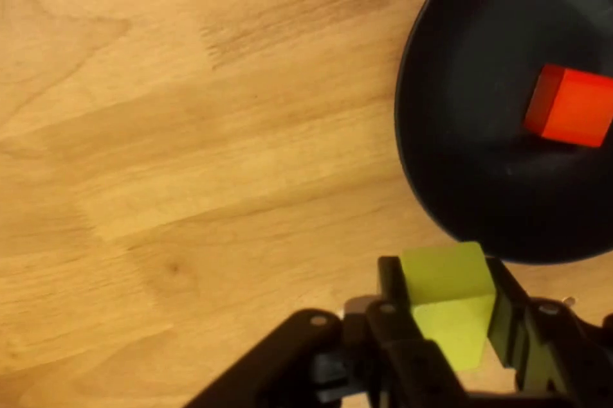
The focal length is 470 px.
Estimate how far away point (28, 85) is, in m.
0.27
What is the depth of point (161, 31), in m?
0.26
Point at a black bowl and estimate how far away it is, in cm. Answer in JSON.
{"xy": [582, 193], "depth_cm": 28.2}
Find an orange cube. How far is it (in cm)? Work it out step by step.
Location: (577, 106)
Endpoints: (566, 142), (582, 72)
Size in pixels = √((582 - 566)² + (142 - 72)²) = 72 px
Actual size ≈ 3.7 cm
Distance = focal length · actual size / size in pixels = 470 · 3.7 / 72 = 24.2 cm
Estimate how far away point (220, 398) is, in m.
0.09
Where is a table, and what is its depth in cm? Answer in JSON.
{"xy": [132, 257], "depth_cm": 31.6}
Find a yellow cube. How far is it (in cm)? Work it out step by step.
Location: (451, 305)
Endpoints: (441, 246), (467, 370)
Size in pixels = √((467 - 441)² + (370 - 246)²) = 127 px
Actual size ≈ 4.3 cm
Distance = focal length · actual size / size in pixels = 470 · 4.3 / 127 = 15.9 cm
